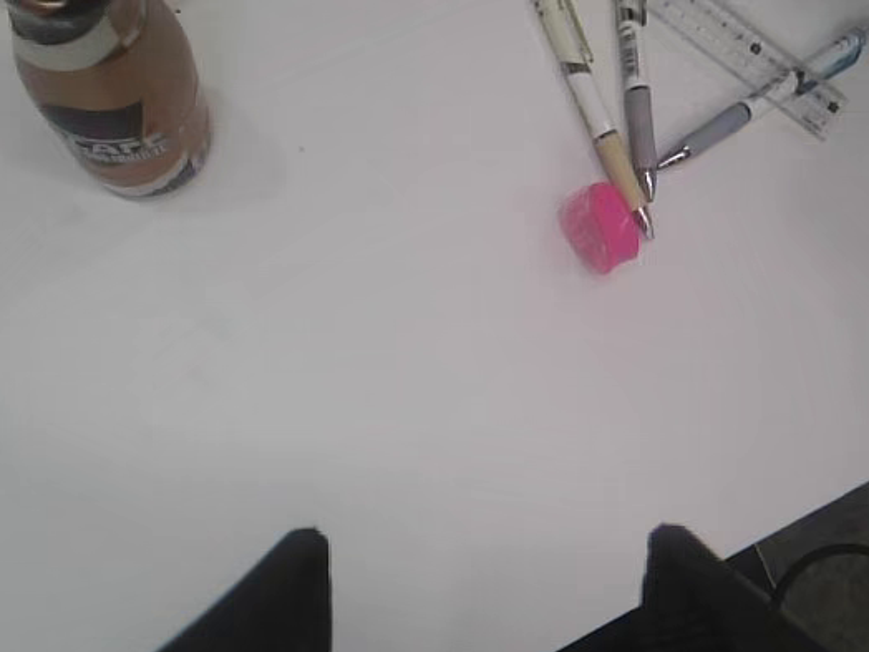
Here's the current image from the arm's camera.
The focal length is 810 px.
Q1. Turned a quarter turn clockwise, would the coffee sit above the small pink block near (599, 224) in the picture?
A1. yes

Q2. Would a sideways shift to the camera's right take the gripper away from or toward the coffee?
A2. away from

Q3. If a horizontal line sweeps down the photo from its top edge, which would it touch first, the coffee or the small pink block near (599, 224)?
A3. the coffee

